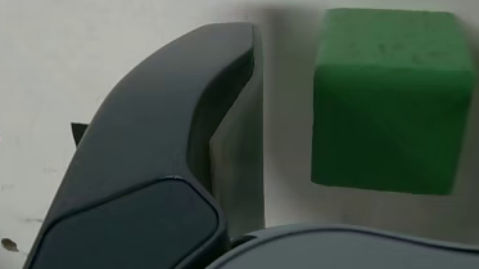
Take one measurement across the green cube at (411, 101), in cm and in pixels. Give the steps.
Physical size ~ 3.6 cm
Endpoints: (313, 96), (470, 105)
Size in the image = sqrt((470 - 313)**2 + (105 - 96)**2) = 157 px
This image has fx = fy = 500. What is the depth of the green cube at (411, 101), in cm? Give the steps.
Distance from the camera = focal length * physical size / size in the image = 500 * 3.6 / 157 = 11.5 cm
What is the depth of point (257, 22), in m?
0.160
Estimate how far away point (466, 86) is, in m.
0.113
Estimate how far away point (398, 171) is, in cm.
12.3
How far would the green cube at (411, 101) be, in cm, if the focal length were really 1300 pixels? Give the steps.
Distance from the camera = focal length * physical size / size in the image = 1300 * 3.6 / 157 = 29.8 cm
